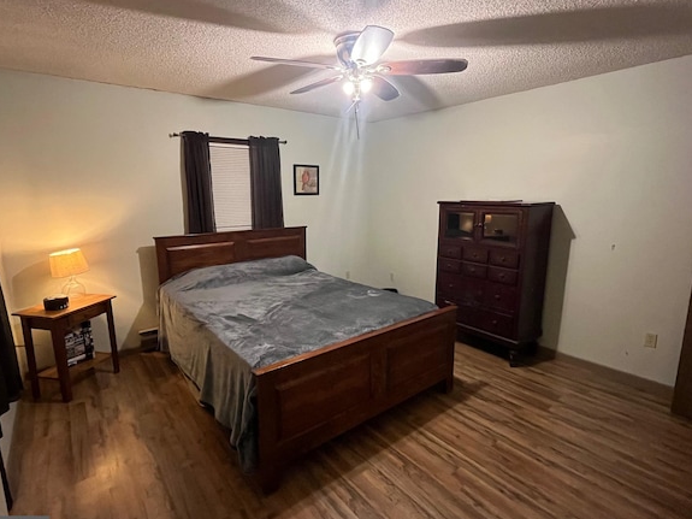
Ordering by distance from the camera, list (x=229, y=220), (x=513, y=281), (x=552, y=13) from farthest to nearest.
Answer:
(x=229, y=220), (x=513, y=281), (x=552, y=13)

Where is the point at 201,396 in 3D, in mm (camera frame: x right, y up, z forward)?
(-965, -916, 2343)

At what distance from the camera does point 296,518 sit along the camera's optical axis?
5.66 feet

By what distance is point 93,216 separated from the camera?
10.3 feet

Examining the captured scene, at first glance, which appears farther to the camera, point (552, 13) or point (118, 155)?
point (118, 155)

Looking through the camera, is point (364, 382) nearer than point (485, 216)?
Yes

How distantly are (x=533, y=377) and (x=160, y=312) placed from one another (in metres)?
3.43

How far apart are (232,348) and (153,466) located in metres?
0.81

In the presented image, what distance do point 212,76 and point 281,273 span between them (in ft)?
6.36

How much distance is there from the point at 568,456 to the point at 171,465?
2.35 metres

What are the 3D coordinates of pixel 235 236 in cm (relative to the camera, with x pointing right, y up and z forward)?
(-122, 25, 384)

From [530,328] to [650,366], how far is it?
87 centimetres

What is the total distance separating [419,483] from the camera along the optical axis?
6.37 feet

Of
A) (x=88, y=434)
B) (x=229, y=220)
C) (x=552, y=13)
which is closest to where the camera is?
(x=552, y=13)

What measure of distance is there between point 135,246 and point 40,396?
55.6 inches

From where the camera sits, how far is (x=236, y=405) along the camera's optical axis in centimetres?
193

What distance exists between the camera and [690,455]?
2.15m

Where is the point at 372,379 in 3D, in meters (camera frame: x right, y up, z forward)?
(0.17, -0.78, 2.28)

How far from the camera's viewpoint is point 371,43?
6.13ft

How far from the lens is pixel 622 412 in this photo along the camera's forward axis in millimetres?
2569

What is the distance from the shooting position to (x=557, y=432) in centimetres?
236

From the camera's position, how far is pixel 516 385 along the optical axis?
2.93 metres
